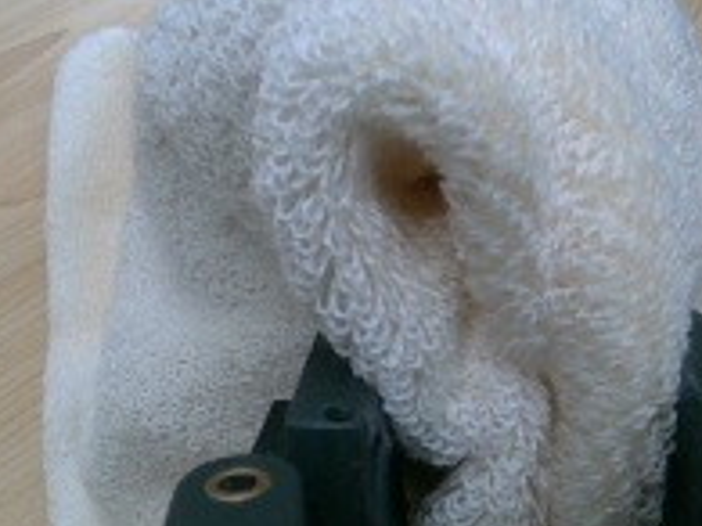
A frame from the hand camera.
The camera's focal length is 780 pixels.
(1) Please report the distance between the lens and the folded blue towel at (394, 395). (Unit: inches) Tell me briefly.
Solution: I can't answer that: there isn't a folded blue towel in the photo.
